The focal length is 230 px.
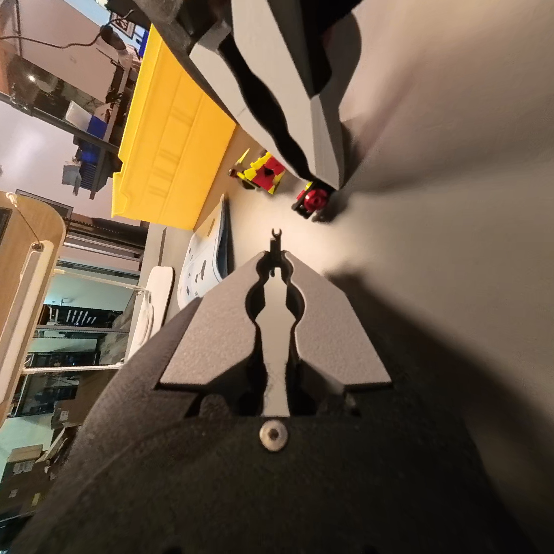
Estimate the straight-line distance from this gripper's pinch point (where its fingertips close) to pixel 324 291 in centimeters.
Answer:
6.0

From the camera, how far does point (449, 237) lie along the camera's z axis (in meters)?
0.102

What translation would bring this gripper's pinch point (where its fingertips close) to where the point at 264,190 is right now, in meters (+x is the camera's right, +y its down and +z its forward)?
(-0.012, -0.070, 0.074)

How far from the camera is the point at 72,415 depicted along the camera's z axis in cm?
205.4

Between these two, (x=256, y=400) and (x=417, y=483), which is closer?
(x=417, y=483)

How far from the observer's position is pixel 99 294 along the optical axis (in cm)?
390.9

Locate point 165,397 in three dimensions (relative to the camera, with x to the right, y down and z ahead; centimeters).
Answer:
(-2.9, 3.2, 6.1)

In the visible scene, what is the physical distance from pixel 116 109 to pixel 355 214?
99.52 inches

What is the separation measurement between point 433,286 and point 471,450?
0.217 ft

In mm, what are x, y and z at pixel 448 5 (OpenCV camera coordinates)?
(93, -146, 125)

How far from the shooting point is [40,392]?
4858mm

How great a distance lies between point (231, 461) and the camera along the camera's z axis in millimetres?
46

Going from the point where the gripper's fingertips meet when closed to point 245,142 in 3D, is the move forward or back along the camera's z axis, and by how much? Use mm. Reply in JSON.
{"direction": "forward", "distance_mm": 130}

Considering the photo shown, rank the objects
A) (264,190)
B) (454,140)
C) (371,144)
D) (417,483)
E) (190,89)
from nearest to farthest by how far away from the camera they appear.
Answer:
(417,483) → (454,140) → (371,144) → (264,190) → (190,89)

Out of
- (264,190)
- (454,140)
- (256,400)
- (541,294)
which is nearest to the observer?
(541,294)

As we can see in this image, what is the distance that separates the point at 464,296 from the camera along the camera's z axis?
0.093 m

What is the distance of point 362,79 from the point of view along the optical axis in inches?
6.33

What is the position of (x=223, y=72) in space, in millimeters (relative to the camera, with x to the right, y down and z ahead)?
(-27, -102, 116)

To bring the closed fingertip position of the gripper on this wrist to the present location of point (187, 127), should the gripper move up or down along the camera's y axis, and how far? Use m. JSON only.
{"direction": "up", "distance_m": 0.164}

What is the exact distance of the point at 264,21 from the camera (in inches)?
3.26

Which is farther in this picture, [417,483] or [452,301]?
[452,301]

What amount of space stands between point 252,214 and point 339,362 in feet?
0.631

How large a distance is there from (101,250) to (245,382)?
494.6 cm

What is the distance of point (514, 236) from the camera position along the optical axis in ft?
0.282

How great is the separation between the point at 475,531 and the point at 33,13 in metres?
7.100

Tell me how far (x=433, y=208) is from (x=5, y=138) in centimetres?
599.7

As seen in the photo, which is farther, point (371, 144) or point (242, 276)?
point (371, 144)
